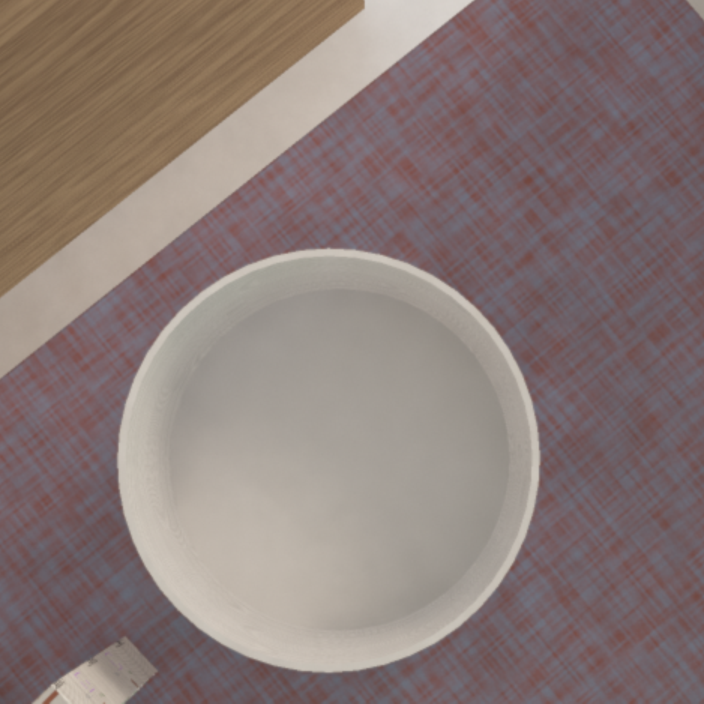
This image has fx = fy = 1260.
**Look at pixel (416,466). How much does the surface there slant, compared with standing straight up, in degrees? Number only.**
90

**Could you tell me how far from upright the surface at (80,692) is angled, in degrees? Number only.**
0

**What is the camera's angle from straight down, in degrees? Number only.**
5

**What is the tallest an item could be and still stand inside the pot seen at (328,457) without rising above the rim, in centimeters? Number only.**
14.0

